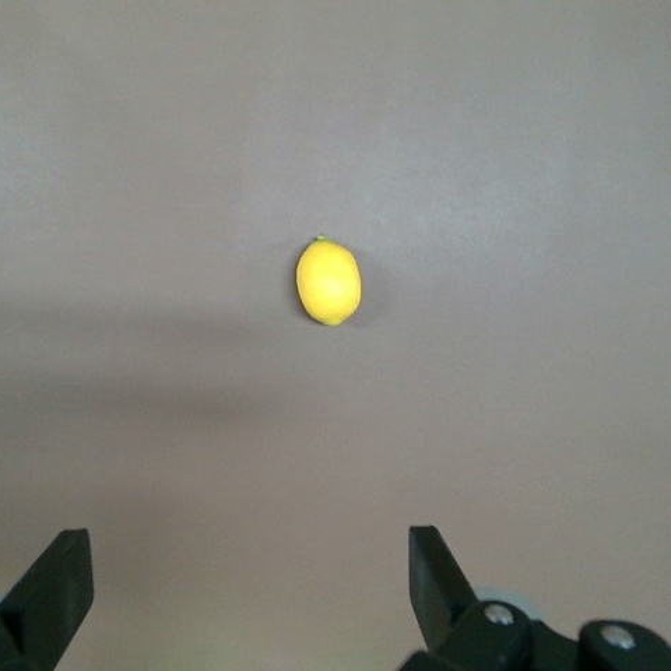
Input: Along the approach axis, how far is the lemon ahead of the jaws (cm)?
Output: around 36.6cm
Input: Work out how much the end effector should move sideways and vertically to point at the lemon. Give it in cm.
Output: 5.4cm to the right, 7.3cm up
